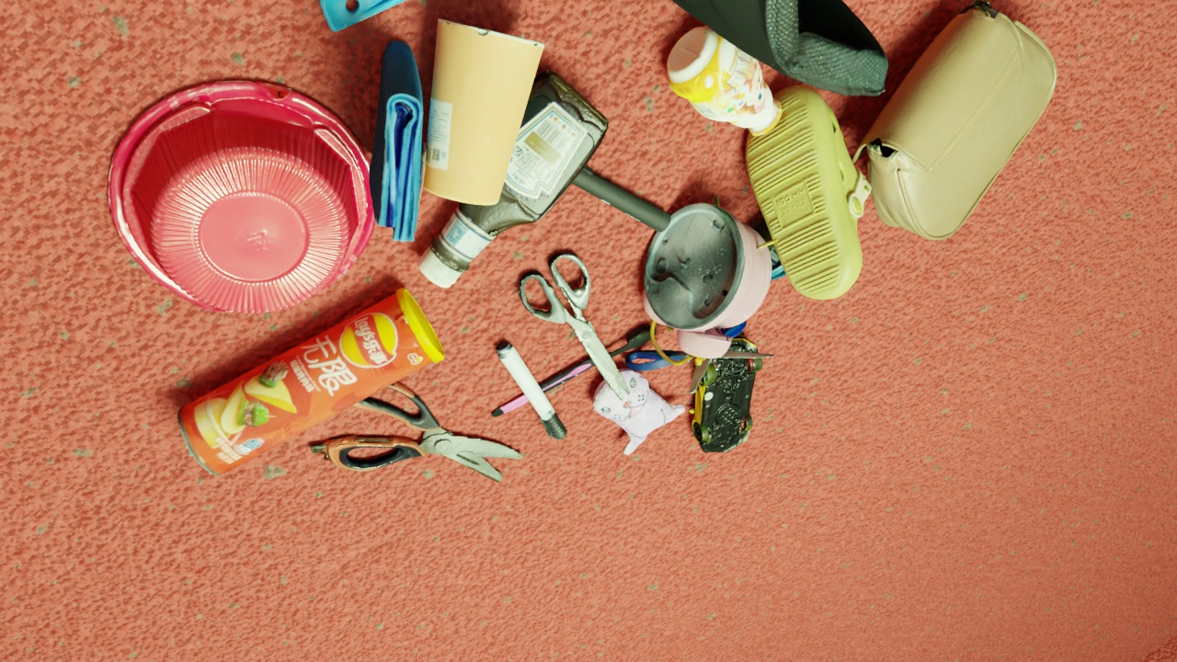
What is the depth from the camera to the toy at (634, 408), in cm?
89.8
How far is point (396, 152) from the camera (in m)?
0.579
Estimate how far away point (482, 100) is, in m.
0.587
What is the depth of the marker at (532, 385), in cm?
84.2
